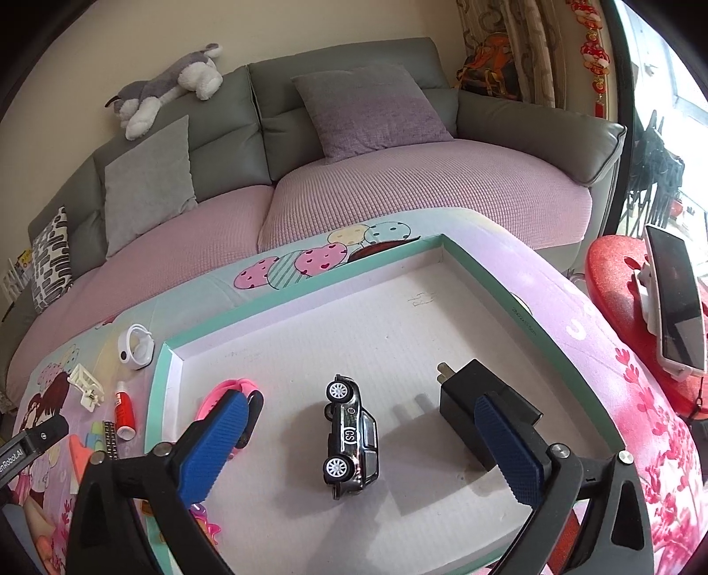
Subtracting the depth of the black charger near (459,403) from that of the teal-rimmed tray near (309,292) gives 11cm.
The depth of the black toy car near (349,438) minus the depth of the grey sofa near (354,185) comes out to -35cm.
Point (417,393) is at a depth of 17cm.
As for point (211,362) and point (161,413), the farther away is point (211,362).
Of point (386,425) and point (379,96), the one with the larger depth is point (379,96).
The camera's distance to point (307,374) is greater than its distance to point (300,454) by 4cm.
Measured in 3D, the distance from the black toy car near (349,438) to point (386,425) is 4cm.
